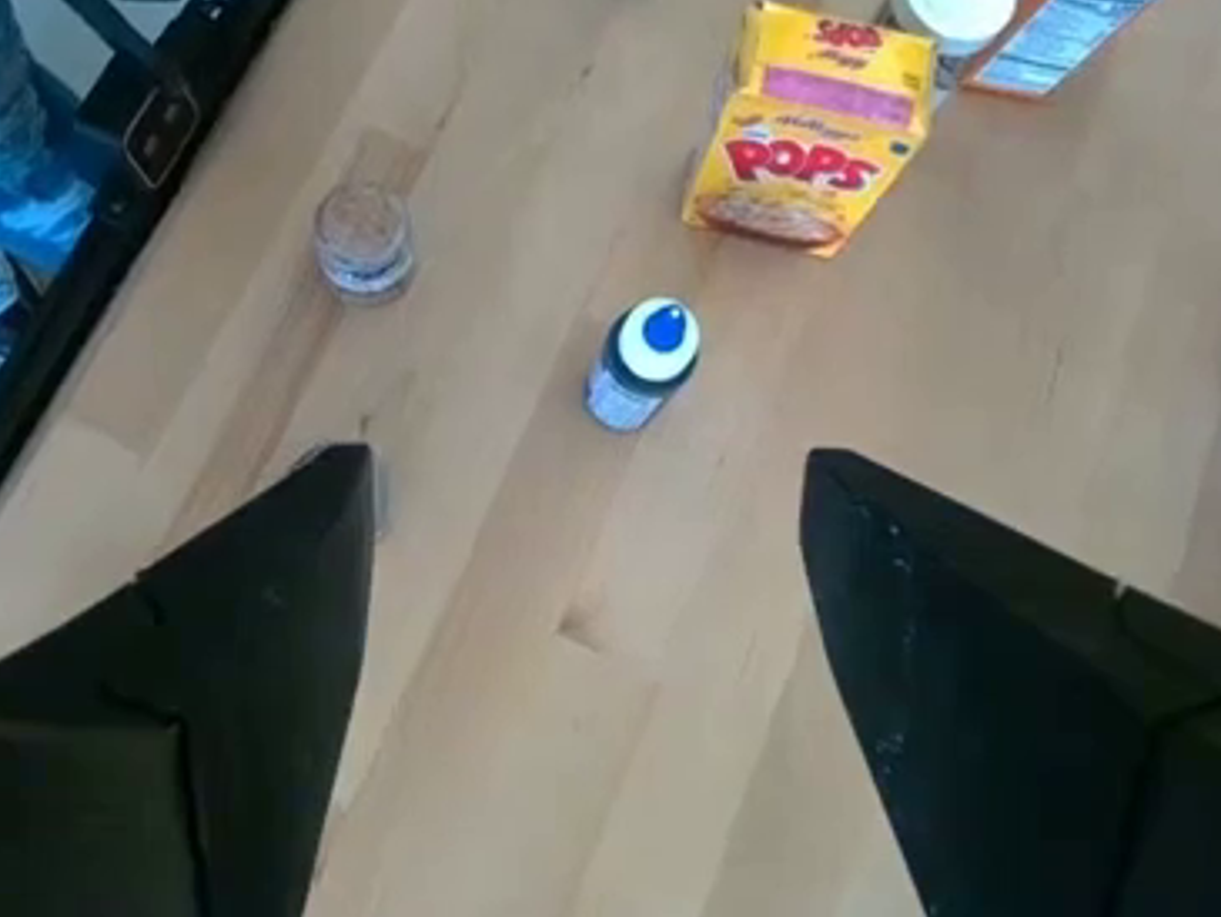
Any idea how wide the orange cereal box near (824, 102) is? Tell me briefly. About 72 millimetres, judging by the image.
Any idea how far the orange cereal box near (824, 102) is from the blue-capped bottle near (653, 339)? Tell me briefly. 105 millimetres
